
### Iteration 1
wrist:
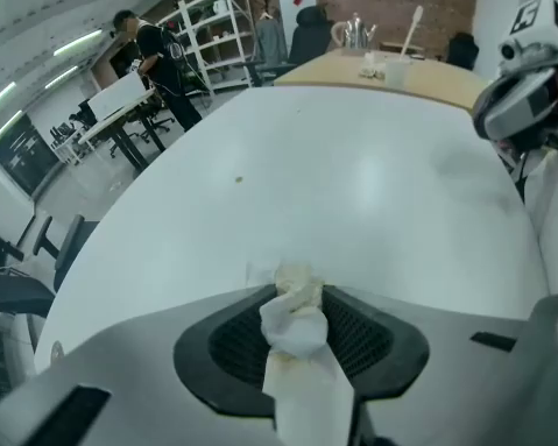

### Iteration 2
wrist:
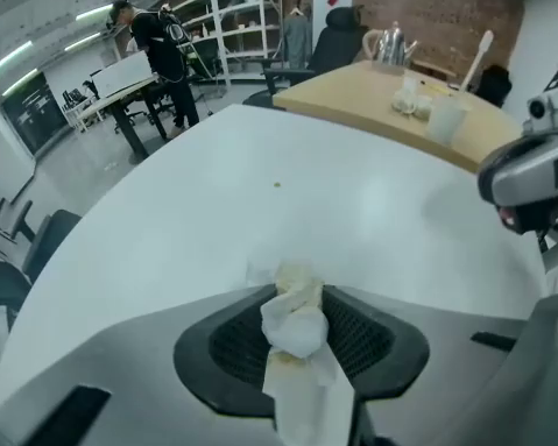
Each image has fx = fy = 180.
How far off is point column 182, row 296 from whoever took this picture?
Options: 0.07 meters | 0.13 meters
0.13 meters
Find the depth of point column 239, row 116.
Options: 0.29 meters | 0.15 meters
0.29 meters
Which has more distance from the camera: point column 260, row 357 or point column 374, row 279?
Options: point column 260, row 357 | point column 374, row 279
point column 374, row 279
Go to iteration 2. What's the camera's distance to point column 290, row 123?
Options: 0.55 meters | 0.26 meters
0.26 meters
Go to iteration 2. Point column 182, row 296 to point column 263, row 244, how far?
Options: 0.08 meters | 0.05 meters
0.08 meters
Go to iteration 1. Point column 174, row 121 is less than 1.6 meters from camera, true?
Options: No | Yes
No
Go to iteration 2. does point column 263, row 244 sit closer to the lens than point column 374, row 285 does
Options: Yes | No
No
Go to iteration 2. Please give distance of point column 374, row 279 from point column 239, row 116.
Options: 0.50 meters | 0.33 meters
0.33 meters
